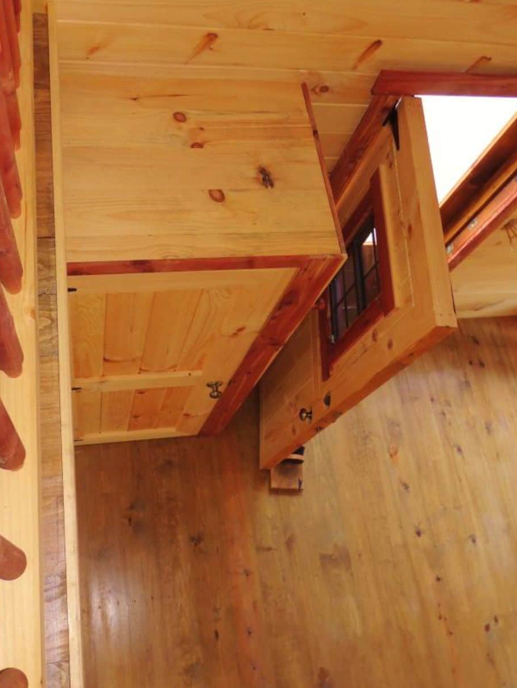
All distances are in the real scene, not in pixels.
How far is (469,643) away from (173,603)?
1311mm

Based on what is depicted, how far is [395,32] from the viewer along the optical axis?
1.66 metres

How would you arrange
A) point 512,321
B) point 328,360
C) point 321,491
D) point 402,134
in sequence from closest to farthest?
point 402,134 < point 328,360 < point 321,491 < point 512,321

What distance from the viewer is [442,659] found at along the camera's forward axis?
112 inches

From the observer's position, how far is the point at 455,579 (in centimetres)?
304

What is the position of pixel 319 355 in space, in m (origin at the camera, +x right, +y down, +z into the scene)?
(0.22, 0.04, 2.37)

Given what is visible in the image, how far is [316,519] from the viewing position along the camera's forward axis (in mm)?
2973

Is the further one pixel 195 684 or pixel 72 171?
pixel 195 684

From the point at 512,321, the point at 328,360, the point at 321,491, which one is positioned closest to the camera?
the point at 328,360

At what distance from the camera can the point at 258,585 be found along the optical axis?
2755mm

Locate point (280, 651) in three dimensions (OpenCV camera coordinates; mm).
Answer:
(87, 1228, 2658)

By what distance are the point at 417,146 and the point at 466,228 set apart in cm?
95

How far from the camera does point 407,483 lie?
126 inches

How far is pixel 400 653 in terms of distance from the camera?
2.80 m

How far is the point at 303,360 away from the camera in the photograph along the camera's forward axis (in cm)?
256

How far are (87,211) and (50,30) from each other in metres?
0.41

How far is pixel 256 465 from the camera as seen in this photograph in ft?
9.82

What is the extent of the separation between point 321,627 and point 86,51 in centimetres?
234

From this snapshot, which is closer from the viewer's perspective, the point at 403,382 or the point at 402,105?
the point at 402,105

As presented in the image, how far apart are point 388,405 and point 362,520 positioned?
62 cm

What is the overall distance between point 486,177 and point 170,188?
54.1 inches

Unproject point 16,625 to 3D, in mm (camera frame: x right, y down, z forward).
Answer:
(-320, 372, 864)

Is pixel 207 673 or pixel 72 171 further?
pixel 207 673
